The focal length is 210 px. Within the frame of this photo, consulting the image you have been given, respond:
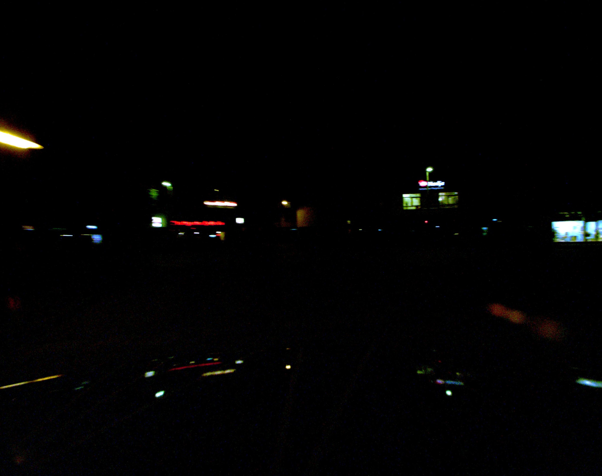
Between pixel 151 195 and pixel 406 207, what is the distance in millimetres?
29689

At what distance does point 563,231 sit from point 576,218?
634 cm

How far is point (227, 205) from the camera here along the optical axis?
33871 millimetres

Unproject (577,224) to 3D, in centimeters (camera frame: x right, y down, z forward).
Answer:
(3023, -172, 2321)

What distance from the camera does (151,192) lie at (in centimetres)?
2363

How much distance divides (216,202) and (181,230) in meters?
6.41

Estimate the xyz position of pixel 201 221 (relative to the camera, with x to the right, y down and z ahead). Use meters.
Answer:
(-15.20, -2.83, 31.95)

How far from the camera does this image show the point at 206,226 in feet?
105

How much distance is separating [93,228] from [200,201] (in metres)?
15.6

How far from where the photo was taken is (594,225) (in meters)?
22.8

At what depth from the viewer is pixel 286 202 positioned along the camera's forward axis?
1628 inches

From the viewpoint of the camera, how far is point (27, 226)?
32877 mm

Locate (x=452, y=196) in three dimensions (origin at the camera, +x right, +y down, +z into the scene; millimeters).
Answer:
(17409, -5117, 24542)

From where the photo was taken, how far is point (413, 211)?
25025mm

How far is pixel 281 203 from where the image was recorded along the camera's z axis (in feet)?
163

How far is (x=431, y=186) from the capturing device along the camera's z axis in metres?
24.7
